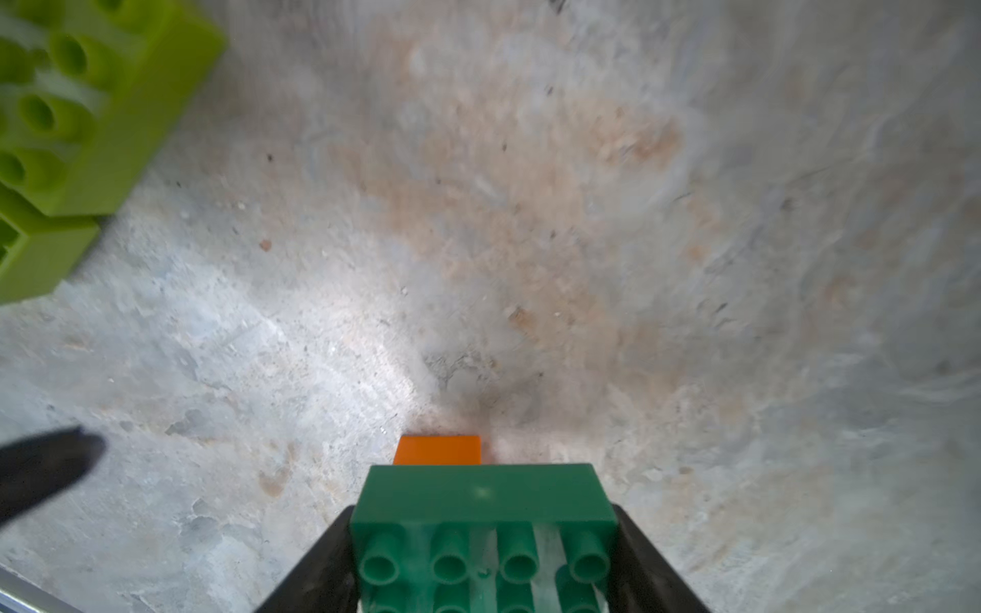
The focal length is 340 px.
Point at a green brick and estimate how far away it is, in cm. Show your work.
Pixel: (475, 539)
Opposite edges: (352, 538), (614, 538)
Size in pixels = 614 - 352 = 262 px
True size ≈ 5.9 cm
Depth = focal length * true size / size in pixels = 340 * 5.9 / 262 = 7.7 cm
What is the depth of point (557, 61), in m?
0.099
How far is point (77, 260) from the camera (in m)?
0.116
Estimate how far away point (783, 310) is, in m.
0.121
